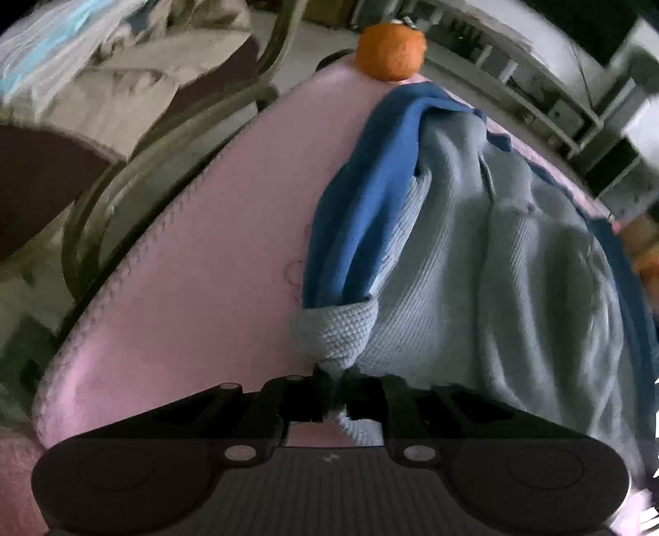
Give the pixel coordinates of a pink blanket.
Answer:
[206,268]

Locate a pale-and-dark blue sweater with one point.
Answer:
(474,248)

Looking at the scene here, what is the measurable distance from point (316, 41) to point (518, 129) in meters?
1.435

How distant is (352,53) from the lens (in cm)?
35.1

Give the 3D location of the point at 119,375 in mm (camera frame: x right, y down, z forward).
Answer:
(-126, 50, 144)

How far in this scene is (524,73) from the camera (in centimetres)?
144.3

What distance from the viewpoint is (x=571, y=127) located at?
1.447m

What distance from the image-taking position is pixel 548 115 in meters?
1.494

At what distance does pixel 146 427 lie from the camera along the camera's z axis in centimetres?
6.2

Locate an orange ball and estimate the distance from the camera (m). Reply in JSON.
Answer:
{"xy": [390, 50], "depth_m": 0.308}

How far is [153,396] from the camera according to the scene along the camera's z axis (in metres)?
0.145

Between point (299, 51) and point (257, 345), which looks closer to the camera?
point (257, 345)

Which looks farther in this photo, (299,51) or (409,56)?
(299,51)

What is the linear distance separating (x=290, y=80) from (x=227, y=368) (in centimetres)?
136.5

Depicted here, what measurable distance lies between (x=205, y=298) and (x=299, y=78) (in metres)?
1.355

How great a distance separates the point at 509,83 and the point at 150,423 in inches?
96.34

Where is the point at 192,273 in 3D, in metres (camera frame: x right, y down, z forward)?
(-0.090, -0.010, 0.182)

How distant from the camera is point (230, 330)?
17.5 centimetres

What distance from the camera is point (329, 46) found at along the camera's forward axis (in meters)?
1.400
